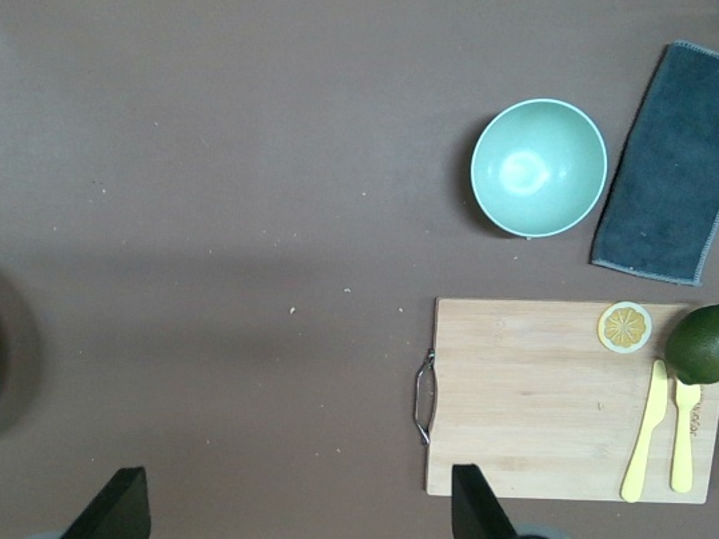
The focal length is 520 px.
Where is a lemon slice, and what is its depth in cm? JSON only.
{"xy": [626, 327], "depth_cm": 56.8}
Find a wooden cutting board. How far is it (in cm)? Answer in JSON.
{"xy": [546, 404], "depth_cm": 58.8}
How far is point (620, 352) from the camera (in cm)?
57.4
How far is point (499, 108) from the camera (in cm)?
55.0
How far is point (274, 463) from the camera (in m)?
0.621
